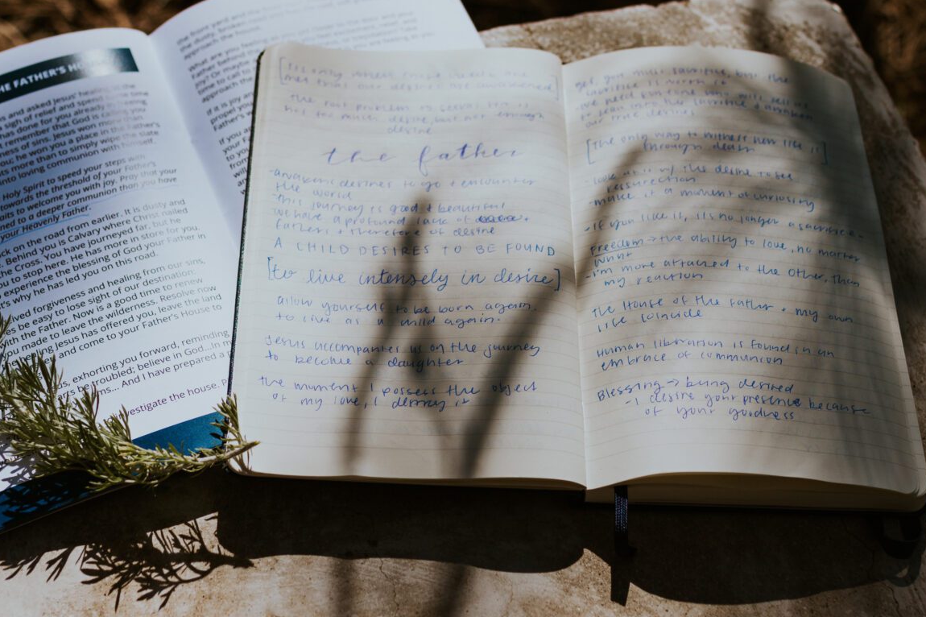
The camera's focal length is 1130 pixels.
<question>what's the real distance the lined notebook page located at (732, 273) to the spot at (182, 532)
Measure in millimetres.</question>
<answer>It's about 232 mm.</answer>
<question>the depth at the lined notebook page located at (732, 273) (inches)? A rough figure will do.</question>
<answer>Its depth is about 17 in.</answer>
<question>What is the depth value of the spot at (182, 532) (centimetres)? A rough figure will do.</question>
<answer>Close to 42 cm.</answer>
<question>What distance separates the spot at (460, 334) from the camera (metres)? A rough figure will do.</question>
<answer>I'd say 0.43 m.</answer>
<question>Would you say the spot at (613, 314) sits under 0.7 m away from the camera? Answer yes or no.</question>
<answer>Yes</answer>
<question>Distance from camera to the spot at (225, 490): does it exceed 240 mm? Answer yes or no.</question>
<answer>Yes</answer>
